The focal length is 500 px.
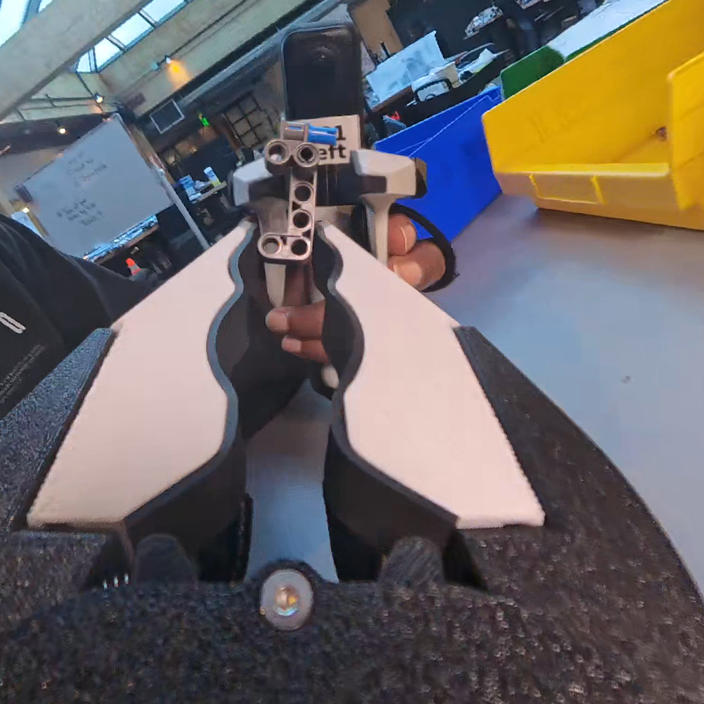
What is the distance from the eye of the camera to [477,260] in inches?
17.98

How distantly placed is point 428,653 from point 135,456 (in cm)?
4.3

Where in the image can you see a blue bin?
[437, 171]

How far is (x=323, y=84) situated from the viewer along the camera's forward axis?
0.259 metres

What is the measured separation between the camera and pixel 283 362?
411 mm

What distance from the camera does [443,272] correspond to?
0.827 ft

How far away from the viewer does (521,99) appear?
451mm

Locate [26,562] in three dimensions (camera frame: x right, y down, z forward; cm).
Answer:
(-3.9, 2.4, 5.8)

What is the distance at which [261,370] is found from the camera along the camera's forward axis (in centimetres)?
40.9

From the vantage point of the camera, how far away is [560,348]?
0.300m

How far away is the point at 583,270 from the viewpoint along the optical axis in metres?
0.356

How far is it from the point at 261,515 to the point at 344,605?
0.265 metres

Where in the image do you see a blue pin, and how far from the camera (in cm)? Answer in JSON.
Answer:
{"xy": [317, 133], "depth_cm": 13.2}

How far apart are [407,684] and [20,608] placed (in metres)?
0.041

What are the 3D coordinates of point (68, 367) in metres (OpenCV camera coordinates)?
(-0.049, 0.002, 0.081)
